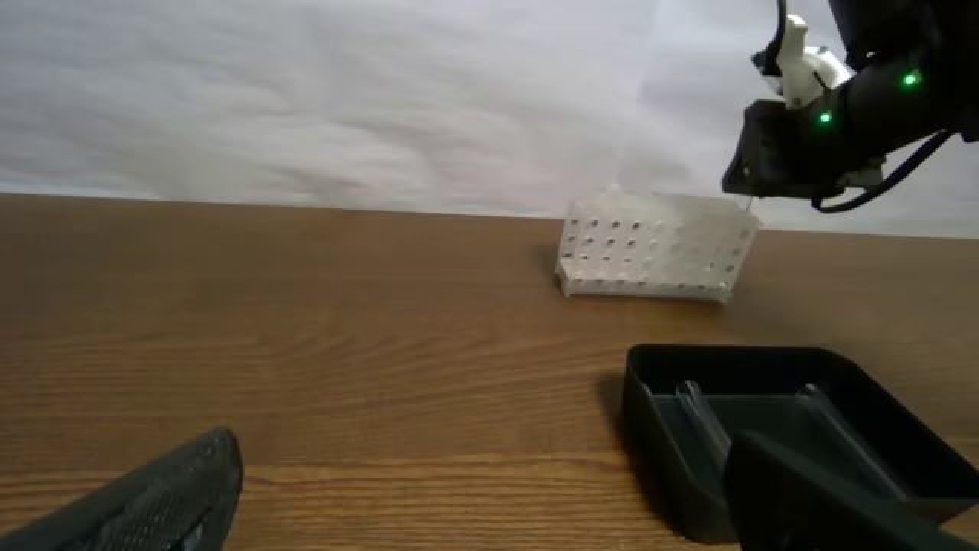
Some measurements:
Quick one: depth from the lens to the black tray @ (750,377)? roughly 38.3 cm
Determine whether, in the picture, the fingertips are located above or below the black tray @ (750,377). below
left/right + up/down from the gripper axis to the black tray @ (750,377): right 20.3 cm, down 16.5 cm
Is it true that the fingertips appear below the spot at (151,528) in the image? no
